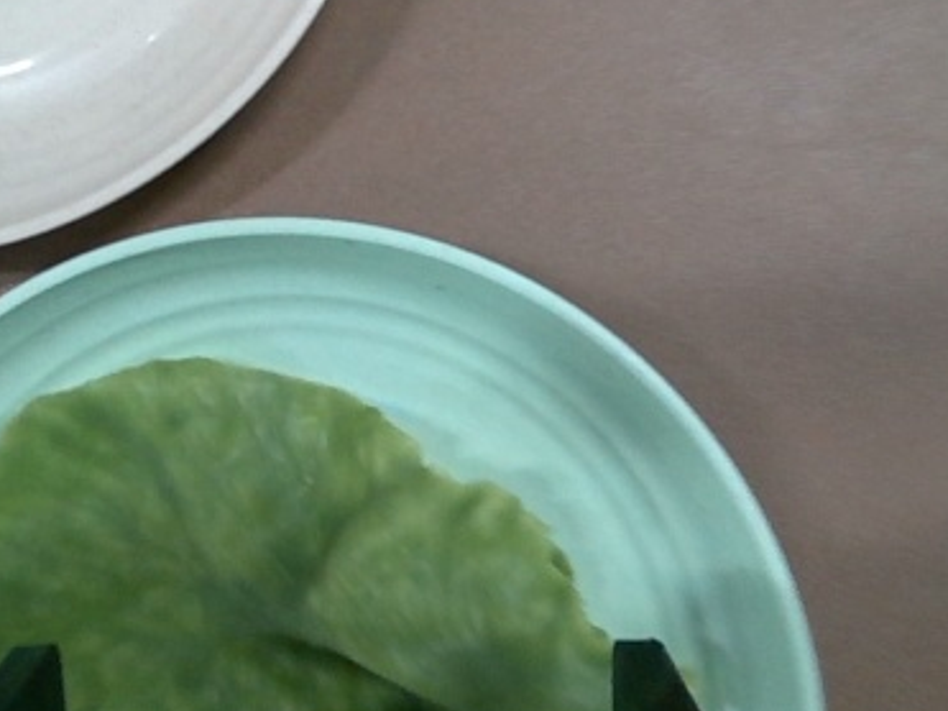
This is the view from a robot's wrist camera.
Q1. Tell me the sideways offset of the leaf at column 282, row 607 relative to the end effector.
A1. Left 1.1cm

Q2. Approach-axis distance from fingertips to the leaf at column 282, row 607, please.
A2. 1.4cm

